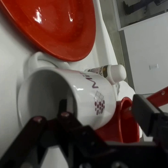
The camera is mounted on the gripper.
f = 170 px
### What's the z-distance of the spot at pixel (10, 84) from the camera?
18.9 centimeters

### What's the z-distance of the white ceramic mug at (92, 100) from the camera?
16.1 centimeters

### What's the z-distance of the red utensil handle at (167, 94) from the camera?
18.5 centimeters

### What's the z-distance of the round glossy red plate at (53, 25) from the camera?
26.8 centimeters

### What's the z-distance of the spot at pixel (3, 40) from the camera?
19.0 centimeters

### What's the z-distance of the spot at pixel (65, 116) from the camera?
12.0 centimeters

